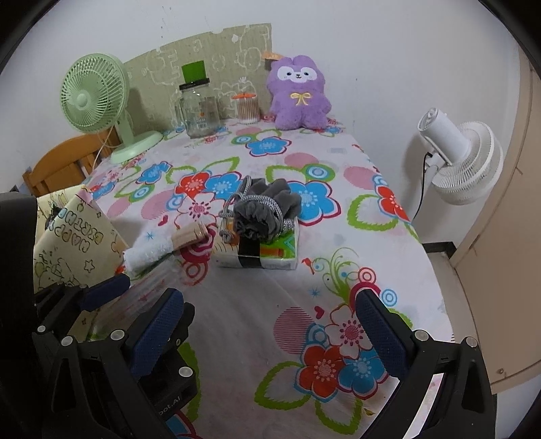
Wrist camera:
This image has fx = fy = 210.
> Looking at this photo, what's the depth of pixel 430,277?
Approximately 0.151 m
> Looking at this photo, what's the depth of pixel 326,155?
Approximately 0.319 m
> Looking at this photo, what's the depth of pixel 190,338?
Approximately 0.138 m
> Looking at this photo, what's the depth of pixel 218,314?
Approximately 0.152 m
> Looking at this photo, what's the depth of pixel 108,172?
Approximately 0.393 m
